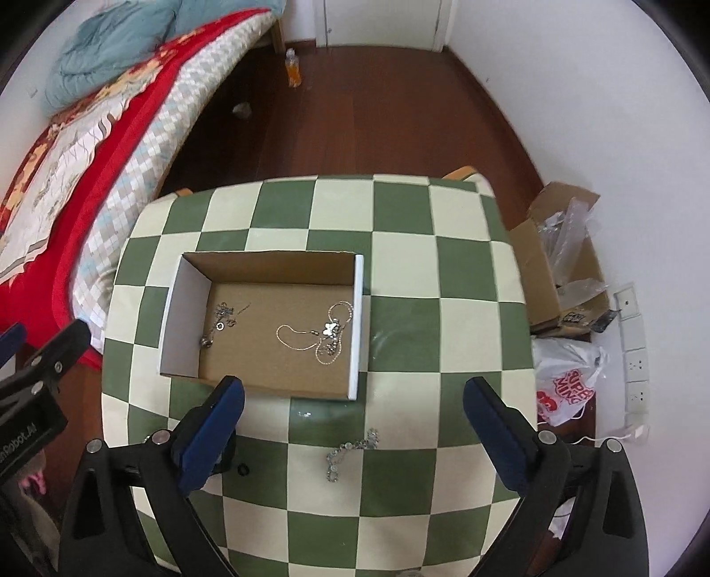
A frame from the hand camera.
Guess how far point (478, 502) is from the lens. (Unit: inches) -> 8.5 in
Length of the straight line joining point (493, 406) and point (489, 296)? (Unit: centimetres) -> 23.3 cm
